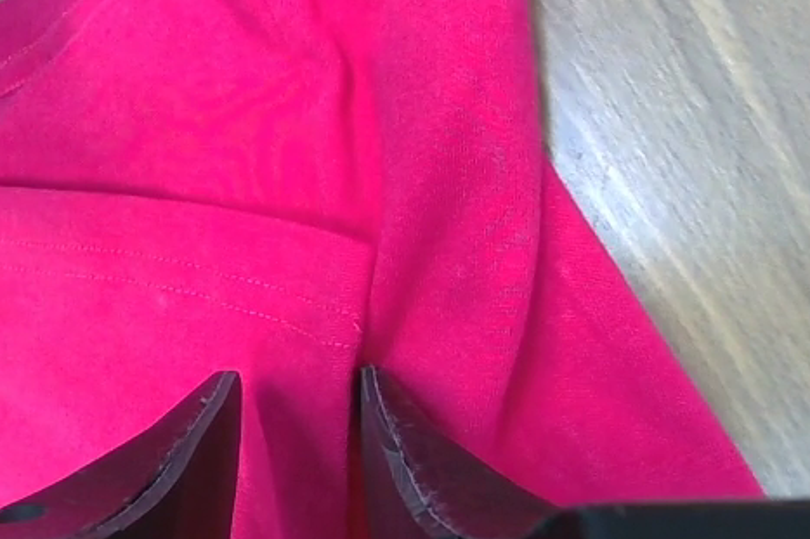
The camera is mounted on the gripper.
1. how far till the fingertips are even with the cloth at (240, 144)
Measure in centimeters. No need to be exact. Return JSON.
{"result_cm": 5}
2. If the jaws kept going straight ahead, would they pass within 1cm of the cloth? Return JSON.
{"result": false}
